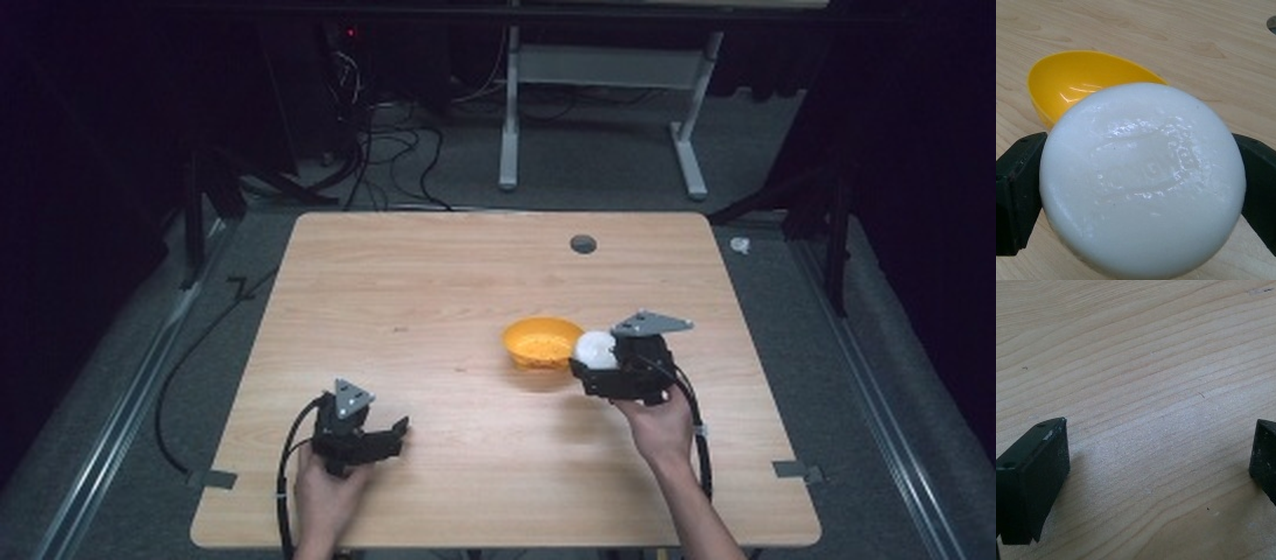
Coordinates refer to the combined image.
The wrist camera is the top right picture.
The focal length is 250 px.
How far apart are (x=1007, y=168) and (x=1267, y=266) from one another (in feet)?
0.572

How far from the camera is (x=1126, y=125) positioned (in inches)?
3.06

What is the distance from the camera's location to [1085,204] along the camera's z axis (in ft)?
0.227

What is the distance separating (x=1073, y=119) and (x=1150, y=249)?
1.74 inches

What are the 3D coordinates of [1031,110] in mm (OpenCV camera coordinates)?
(-100, -29, 235)

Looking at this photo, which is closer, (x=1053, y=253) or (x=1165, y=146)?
(x=1165, y=146)

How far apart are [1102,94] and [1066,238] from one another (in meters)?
0.046

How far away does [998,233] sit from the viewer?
0.217 feet

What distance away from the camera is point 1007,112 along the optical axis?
0.765 ft

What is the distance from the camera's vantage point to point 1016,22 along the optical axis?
0.312 metres

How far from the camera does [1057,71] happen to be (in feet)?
0.649

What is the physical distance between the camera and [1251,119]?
0.771 feet

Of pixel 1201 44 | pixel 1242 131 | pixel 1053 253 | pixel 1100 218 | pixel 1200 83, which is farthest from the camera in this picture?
pixel 1201 44

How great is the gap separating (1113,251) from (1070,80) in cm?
16.5

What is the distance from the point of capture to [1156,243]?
6.6 cm

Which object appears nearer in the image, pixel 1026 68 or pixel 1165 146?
pixel 1165 146

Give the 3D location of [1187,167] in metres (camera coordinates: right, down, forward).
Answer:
(0.015, 0.008, 0.074)
